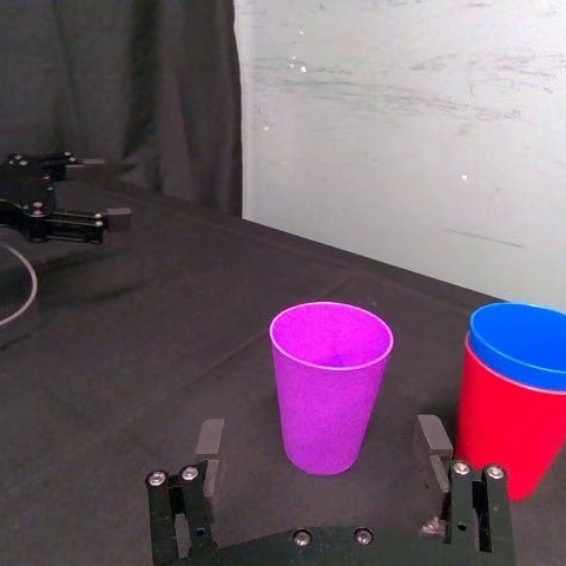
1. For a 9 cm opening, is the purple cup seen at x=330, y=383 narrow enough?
yes
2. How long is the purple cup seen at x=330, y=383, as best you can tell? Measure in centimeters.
around 9.5 cm
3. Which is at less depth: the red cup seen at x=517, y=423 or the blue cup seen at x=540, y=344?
the red cup
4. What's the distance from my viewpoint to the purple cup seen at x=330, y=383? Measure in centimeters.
around 21.8 cm
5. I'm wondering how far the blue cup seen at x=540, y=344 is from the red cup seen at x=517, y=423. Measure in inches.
around 2.3 in
